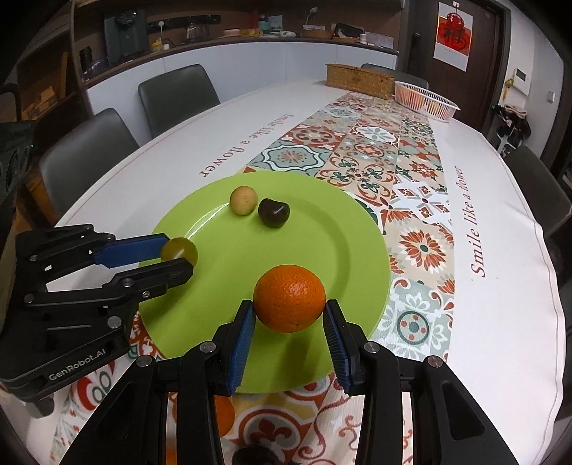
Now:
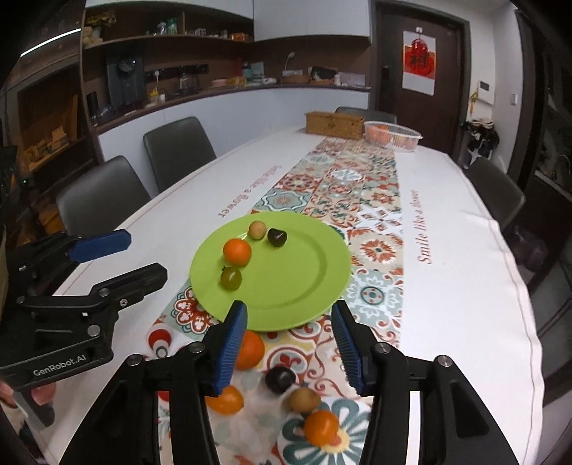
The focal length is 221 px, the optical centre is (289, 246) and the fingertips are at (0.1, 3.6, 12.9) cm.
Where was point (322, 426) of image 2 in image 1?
out of view
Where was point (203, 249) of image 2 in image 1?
[169, 220]
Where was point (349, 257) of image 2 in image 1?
[386, 254]
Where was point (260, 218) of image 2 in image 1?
[251, 181]
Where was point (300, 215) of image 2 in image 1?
[314, 179]
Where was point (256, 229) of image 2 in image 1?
[242, 199]
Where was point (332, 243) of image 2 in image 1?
[360, 229]
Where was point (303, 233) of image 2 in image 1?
[316, 207]
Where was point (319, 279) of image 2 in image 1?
[338, 287]
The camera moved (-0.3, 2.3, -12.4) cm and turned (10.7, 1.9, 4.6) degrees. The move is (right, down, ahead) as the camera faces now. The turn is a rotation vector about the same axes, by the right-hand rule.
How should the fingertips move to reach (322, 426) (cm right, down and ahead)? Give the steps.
Match in image 1: out of view, so can't triangulate
Depth ~ 13.5 cm
Right of the camera ~ 2.7 cm
Down from the camera ~ 14.8 cm
From the fingertips = (right, down, depth) - fingertips = (2.7, 14.8, 13.5) - (0.1, 3.6, 12.9) = (2.6, 11.2, 0.6) cm
Between the fingers? no
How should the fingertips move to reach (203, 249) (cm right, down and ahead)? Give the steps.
Match in image 1: (169, 220)
Lens distortion: too large to triangulate
Depth ~ 31.3 cm
Right of the camera ~ -12.8 cm
Down from the camera ~ 0.5 cm
From the fingertips = (right, down, depth) - fingertips = (-12.8, 0.5, 31.3) - (0.1, 3.6, 12.9) = (-12.9, -3.1, 18.4) cm
Between the fingers? no
